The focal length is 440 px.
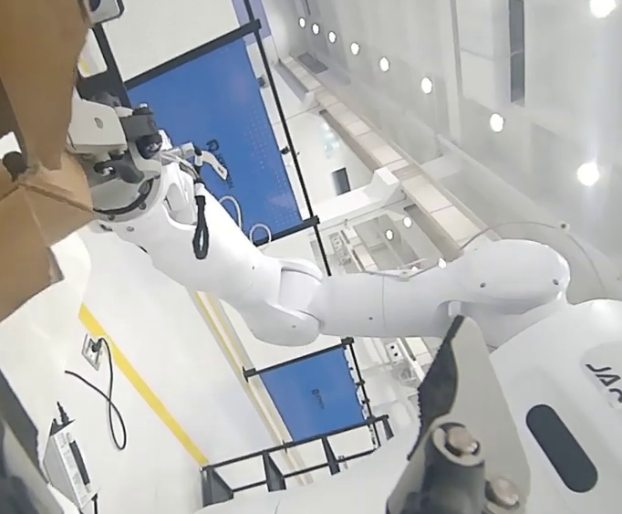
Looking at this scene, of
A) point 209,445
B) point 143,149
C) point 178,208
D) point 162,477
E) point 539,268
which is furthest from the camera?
point 209,445

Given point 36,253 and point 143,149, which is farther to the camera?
point 143,149

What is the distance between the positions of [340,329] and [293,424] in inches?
160.25

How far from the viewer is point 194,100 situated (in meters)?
2.92

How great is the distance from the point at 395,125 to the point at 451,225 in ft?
5.90

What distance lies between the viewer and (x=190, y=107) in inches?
115.54

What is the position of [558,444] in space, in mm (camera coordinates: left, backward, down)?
(-181, -340, 137)

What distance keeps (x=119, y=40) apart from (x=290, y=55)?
16.018 ft

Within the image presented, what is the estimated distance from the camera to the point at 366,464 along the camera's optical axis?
1.513 ft

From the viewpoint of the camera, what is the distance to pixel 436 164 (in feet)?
20.71

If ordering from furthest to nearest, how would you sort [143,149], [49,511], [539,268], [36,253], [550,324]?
[539,268] > [550,324] > [143,149] > [36,253] > [49,511]

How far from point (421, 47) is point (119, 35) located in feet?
14.10

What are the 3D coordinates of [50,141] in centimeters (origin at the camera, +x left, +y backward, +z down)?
(7.4, -11.6, -3.4)

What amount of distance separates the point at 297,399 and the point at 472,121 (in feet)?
12.61

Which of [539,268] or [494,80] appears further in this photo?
[494,80]

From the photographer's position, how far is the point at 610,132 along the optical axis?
4314 millimetres

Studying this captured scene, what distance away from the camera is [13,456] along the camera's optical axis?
0.06 metres

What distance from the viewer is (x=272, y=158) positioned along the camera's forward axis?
326.3 centimetres

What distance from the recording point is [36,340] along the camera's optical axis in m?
0.45

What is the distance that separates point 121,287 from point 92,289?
0.31 meters

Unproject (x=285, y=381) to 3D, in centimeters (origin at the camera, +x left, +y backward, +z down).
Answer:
(24.6, -425.9, 122.0)

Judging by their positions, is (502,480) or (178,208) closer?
(502,480)

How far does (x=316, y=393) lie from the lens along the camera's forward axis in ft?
13.90
